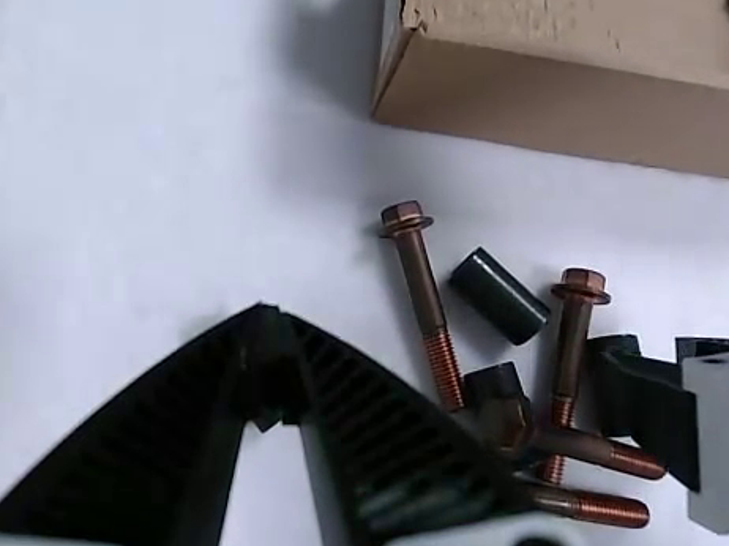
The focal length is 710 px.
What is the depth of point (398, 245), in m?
0.253
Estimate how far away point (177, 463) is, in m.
0.093
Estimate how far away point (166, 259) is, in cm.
25.1
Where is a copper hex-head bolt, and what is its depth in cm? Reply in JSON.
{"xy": [404, 218], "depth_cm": 25.0}
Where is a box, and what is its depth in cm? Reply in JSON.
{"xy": [579, 35], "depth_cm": 30.4}
